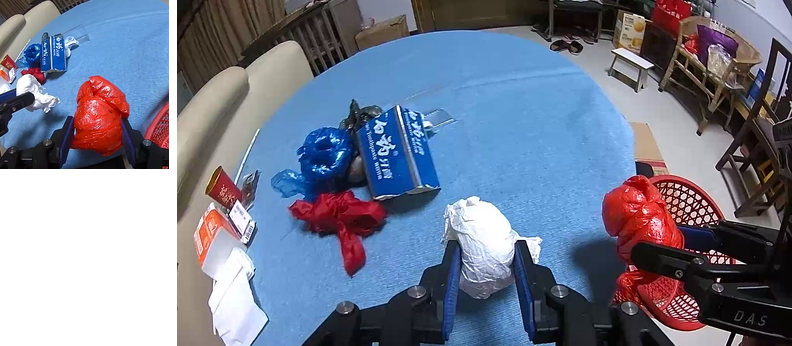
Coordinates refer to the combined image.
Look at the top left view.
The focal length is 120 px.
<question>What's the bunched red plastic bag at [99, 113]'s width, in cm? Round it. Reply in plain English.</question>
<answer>A gripper closing on the bunched red plastic bag at [99, 113] needs an opening of about 4 cm.</answer>
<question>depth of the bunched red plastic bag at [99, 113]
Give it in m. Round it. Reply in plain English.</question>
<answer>The range from the camera to the bunched red plastic bag at [99, 113] is 0.11 m.</answer>
